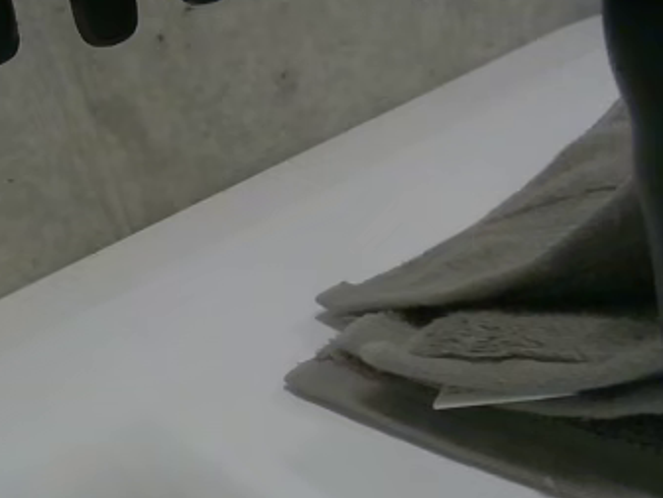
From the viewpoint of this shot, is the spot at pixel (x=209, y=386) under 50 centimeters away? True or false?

True.

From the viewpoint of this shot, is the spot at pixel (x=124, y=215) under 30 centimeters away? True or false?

False.

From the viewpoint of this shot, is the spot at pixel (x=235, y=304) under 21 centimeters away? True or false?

False.

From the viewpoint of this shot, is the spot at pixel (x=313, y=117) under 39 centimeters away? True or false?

False.

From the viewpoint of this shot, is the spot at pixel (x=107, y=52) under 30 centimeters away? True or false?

False.

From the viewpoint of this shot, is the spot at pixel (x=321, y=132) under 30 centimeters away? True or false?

False.

